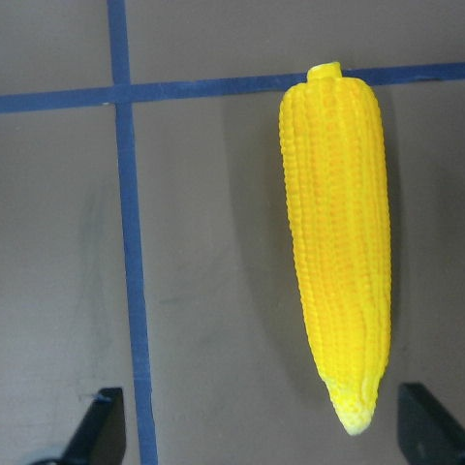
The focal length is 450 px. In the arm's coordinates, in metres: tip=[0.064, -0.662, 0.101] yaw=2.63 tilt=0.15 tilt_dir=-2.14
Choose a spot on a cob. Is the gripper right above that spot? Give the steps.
Cob: pixel (339, 252)
Going straight down, the gripper lands at: (245, 340)
Offset right in the picture ~ 0.046 m
Offset up in the picture ~ 0.050 m
Picture right, in the arm's axes = (cos(yaw), sin(yaw)) = (cos(2.63), sin(2.63)) = (-0.872, 0.490)
Picture up, in the arm's axes = (-sin(yaw), cos(yaw)) = (-0.490, -0.872)
Move = offset right * picture right + offset up * picture up = 0.046 * (-0.872, 0.490) + 0.050 * (-0.490, -0.872) = (-0.065, -0.021) m
Target = tip + move = (0.064, -0.662) + (-0.065, -0.021) = (-0.001, -0.683) m
Length of the move = sqrt((-0.065)**2 + (-0.021)**2) = 0.068 m
Lined up (within 0.02 m)? 0.068 >= 0.02, so no
